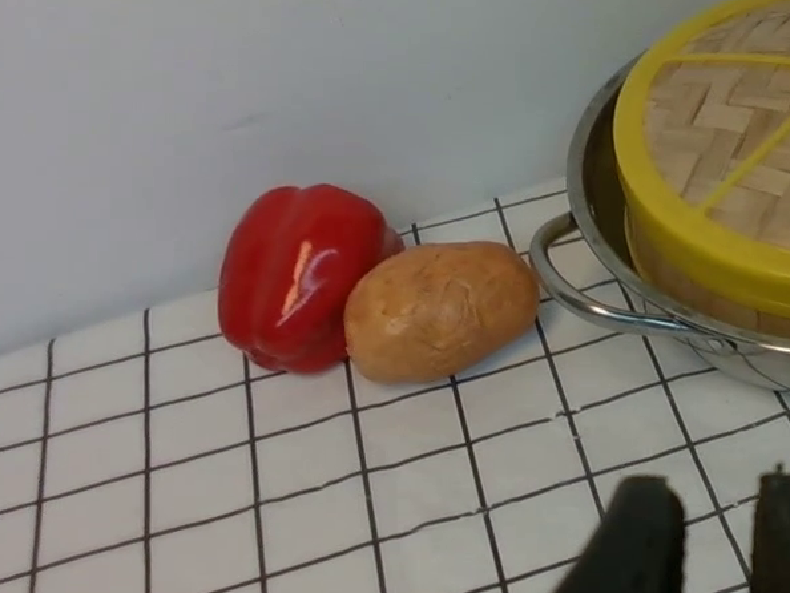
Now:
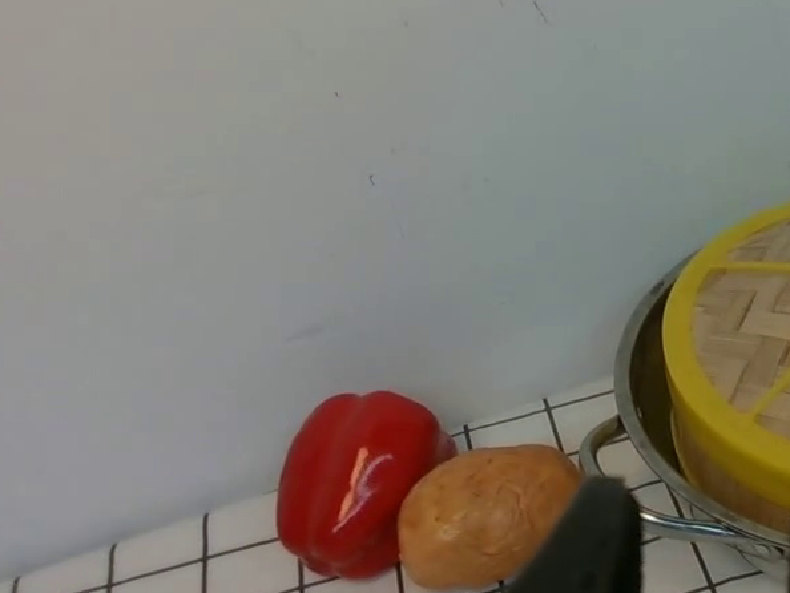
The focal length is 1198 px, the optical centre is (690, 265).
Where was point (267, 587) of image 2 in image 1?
[213, 380]
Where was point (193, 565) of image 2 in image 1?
[135, 359]
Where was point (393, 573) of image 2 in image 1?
[341, 367]
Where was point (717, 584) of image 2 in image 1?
[669, 379]
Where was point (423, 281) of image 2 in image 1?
[364, 70]
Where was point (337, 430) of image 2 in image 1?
[278, 224]
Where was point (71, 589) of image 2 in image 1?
[9, 382]
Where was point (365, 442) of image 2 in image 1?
[307, 235]
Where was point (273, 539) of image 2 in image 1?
[216, 333]
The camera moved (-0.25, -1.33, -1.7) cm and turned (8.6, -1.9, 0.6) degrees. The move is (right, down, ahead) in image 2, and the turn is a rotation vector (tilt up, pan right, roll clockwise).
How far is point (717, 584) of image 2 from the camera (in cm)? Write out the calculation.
Same point in image 1: (669, 379)
Lens distortion: small
With the camera's turn undone = (669, 379) rotated by (-8.6, 1.9, -0.6) degrees = (711, 565)
Parallax in y = 565 - 584 = -19 px
Pixels from centre = 565 - 265 = 300 px
Depth = (focal length · move down - pixels from centre · move ahead) / parallax = (1198 · (-1.33) - 300 · (-1.7)) / (-19) = (-1593.34 - (-510)) / (-19) = -1083.34 / (-19) = 57.0 cm
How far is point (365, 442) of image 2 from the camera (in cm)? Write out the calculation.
Same point in image 1: (307, 235)
Lens distortion: small
With the camera's turn undone = (307, 235) rotated by (-8.6, 1.9, -0.6) degrees = (348, 419)
Parallax in y = 419 - 442 = -23 px
Pixels from centre = 419 - 265 = 154 px
Depth = (focal length · move down - pixels from centre · move ahead) / parallax = (1198 · (-1.33) - 154 · (-1.7)) / (-23) = (-1593.34 - (-261.8)) / (-23) = -1331.54 / (-23) = 57.9 cm
